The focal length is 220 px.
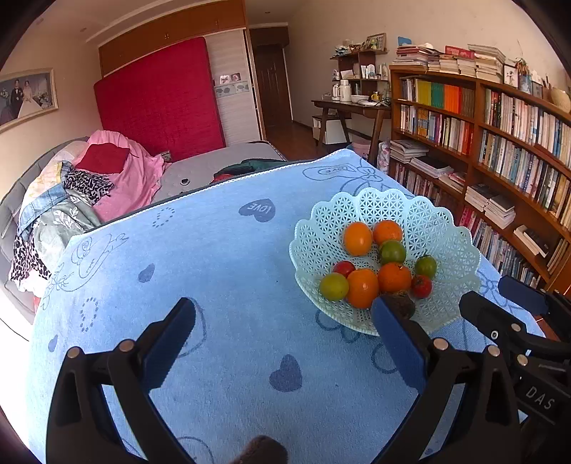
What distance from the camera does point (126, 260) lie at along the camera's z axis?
1.022ft

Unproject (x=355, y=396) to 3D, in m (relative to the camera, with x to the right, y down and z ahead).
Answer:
(0.064, 0.141, 0.148)

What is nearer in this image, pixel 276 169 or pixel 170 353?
pixel 170 353

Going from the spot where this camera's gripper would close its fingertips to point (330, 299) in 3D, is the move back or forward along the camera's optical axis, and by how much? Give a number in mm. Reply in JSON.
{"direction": "forward", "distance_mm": 66}

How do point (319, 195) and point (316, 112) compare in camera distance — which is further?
point (316, 112)

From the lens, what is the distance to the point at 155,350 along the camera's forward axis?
0.217 ft

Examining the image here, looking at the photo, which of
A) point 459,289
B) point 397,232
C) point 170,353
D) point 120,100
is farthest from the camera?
point 120,100

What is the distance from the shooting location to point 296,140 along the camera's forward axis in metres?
3.441

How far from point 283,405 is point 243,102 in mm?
3479

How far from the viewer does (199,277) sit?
0.277 metres

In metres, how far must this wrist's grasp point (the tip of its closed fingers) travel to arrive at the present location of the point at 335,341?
0.107

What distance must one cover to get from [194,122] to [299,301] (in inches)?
117.99

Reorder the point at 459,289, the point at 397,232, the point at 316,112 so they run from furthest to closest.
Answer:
the point at 316,112
the point at 397,232
the point at 459,289

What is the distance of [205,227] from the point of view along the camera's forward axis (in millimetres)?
364

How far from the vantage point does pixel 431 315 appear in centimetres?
16.8

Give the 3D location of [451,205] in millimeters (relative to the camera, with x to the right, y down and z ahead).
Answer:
(1170, -213, 1183)

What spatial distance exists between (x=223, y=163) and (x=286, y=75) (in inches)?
167.84

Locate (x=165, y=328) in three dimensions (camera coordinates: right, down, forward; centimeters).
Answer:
(-5.1, 4.0, 7.9)

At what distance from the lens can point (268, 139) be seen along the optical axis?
3.733 metres

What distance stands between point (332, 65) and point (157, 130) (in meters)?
2.620

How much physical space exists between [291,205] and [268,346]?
0.244 metres

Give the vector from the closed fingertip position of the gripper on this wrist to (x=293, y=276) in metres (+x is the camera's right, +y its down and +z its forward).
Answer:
(0.013, 0.015, 0.133)

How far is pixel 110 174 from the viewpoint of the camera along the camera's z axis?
115.6 cm

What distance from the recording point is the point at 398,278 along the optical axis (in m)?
0.196

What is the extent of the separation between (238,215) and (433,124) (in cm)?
156.1

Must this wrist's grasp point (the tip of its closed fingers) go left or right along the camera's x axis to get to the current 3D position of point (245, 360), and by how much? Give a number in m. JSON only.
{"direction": "left", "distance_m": 0.037}

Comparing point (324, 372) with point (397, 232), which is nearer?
point (324, 372)
